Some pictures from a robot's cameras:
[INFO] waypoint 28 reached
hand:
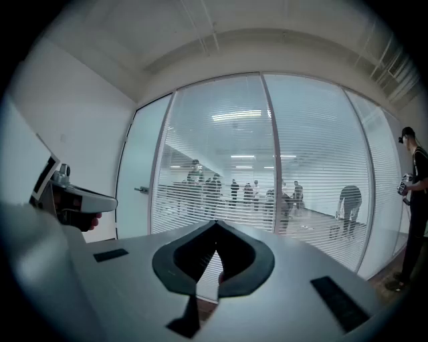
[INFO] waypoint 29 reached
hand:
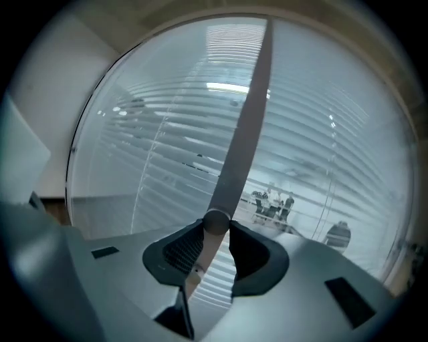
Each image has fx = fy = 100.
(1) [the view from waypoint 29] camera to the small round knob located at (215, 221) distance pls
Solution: Maybe 106 mm.
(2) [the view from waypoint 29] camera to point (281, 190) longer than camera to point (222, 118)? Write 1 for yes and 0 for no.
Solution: 0
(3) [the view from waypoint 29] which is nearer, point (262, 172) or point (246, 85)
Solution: Point (262, 172) is closest.
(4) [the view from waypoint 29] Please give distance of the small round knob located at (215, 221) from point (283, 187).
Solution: 92 mm or so.
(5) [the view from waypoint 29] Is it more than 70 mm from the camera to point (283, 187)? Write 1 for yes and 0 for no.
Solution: 1
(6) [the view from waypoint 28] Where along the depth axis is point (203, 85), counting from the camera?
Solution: Maybe 981 mm.
